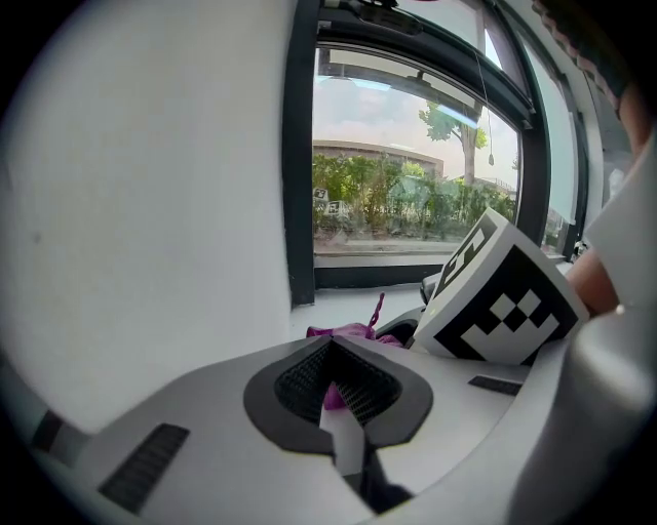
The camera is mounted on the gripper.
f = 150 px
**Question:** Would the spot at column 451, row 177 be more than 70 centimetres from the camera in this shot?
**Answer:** no

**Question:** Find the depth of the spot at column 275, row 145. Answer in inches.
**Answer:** around 6.2 inches

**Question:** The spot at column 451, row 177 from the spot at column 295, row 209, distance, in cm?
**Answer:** around 47.3 centimetres

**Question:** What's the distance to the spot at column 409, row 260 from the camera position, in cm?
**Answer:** around 36.1 centimetres

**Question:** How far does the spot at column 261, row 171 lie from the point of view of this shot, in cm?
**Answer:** around 12.3 centimetres

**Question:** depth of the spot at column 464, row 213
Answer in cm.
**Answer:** around 40.6 centimetres

